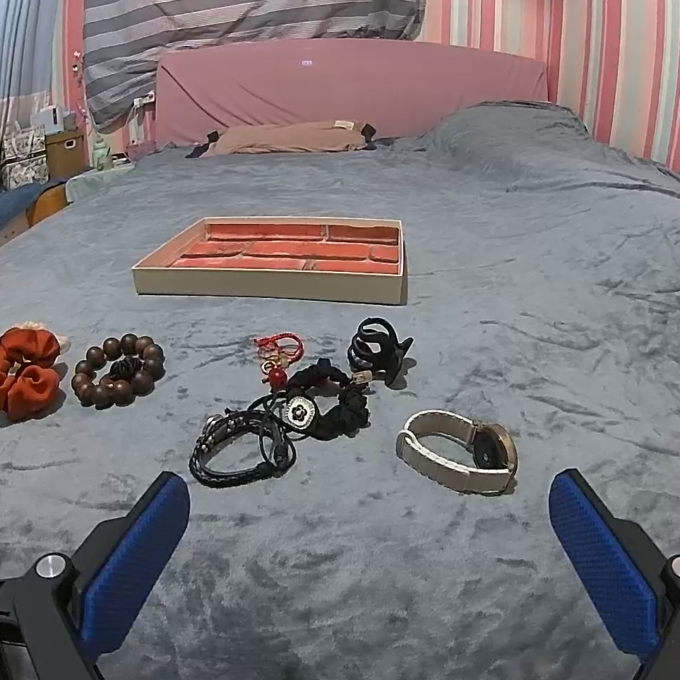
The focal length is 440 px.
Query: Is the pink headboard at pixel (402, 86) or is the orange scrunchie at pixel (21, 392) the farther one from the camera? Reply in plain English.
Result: The pink headboard lies farther out.
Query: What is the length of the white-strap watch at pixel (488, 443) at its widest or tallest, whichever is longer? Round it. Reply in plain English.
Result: Roughly 3 inches at its longest.
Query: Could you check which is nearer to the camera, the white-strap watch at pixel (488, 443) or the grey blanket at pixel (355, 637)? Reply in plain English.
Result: The grey blanket is nearer.
